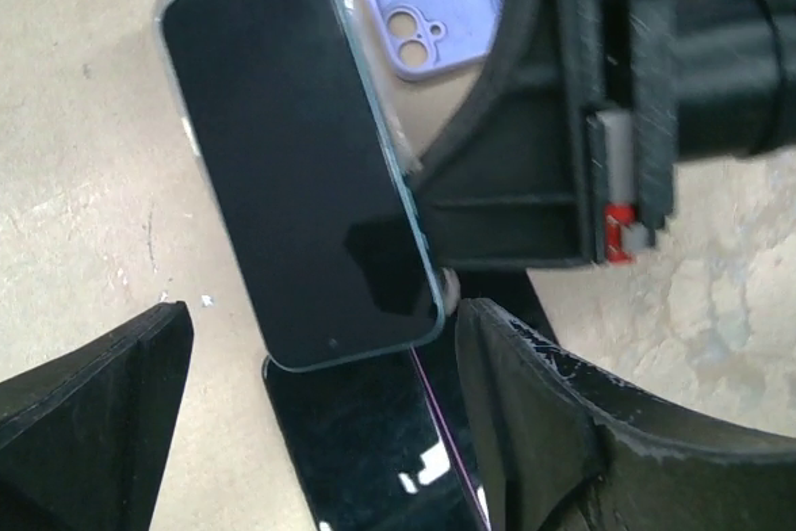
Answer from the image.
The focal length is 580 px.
Prompt: 0.15 meters forward along the gripper axis — would that still leave it short of the dark-screened teal phone at pixel column 302, row 155?
1: No
2: Yes
Response: 1

Prompt: For alignment with the dark-screened teal phone at pixel column 302, row 155, would you move the gripper left or right?
1: right
2: left
Response: 2

